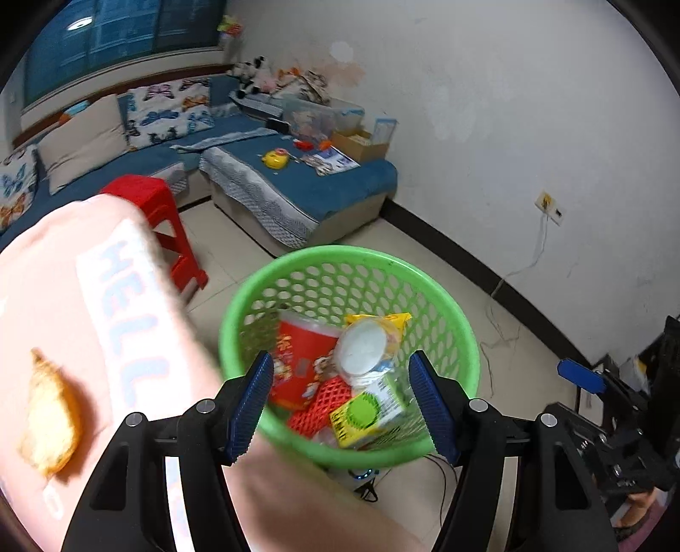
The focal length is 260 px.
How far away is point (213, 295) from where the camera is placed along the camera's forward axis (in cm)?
97.8

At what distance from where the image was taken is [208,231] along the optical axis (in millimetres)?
1201

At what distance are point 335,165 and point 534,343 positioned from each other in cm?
146.4

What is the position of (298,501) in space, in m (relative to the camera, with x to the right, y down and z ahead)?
(-0.026, 0.138, 0.127)

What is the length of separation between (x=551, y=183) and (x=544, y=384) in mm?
1031

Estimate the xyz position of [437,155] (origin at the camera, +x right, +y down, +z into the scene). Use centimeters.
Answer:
(51.3, -69.3, 116.6)

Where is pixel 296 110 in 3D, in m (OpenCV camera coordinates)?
(-0.242, -1.025, 1.234)

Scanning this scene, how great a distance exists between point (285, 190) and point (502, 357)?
4.106ft

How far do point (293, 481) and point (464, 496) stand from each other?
139mm

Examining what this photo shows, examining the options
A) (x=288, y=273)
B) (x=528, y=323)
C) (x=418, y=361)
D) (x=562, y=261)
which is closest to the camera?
(x=418, y=361)

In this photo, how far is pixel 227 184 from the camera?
105.7cm

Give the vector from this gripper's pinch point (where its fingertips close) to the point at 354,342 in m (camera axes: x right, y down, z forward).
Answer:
(0.019, 0.032, 0.192)

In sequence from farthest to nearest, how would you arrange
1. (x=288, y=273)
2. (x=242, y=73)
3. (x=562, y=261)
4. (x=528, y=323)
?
(x=242, y=73) > (x=528, y=323) > (x=562, y=261) > (x=288, y=273)

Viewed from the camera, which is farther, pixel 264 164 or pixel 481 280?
pixel 481 280

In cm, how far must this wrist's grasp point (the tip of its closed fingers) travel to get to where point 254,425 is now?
5.8

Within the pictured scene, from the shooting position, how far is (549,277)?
1.056 meters

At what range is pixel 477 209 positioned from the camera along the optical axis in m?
1.182

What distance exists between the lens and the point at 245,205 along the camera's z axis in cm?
104.3

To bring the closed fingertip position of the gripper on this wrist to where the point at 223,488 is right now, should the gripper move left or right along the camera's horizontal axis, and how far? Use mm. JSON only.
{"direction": "left", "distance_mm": 28}

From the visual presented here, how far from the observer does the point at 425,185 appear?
1306mm

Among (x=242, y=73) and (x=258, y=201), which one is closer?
(x=258, y=201)

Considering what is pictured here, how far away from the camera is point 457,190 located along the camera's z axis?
1202mm

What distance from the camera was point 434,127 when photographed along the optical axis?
1.089 m

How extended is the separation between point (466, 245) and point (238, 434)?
58.37 inches

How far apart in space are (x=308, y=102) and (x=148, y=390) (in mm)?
1508

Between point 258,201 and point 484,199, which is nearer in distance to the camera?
point 258,201

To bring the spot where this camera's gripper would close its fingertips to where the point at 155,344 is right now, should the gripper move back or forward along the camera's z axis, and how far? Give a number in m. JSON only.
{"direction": "forward", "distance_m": 0.042}
